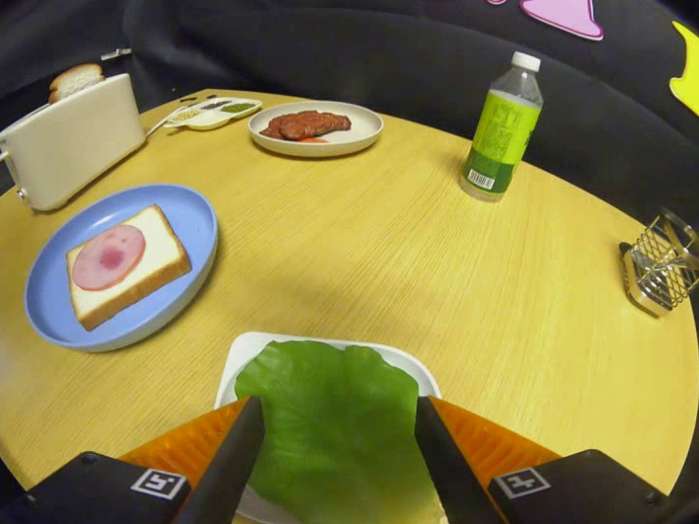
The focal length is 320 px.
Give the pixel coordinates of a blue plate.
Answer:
[46,294]

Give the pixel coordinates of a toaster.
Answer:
(66, 151)

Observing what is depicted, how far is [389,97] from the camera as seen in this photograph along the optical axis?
1.863ft

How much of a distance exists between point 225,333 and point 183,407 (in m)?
0.07

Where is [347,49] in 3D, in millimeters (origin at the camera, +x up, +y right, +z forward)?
(497, -4, 523)

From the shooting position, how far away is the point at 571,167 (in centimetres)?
49.2

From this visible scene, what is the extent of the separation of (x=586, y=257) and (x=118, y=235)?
1.631 ft

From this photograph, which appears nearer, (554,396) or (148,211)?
(554,396)

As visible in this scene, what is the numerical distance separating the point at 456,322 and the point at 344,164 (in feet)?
0.92

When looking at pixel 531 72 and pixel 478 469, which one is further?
pixel 531 72

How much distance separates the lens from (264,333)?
0.703ft

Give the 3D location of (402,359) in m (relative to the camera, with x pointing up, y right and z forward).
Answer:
(-0.072, 0.034, 0.199)

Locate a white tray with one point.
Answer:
[244, 358]

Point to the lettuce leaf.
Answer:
(333, 437)

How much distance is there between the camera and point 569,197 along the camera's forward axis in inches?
16.63

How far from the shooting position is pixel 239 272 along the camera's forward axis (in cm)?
26.1

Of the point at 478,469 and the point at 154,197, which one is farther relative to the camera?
the point at 154,197

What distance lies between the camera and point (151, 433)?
0.15 metres

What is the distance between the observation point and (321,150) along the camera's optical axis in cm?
39.2

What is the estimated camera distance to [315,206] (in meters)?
0.34
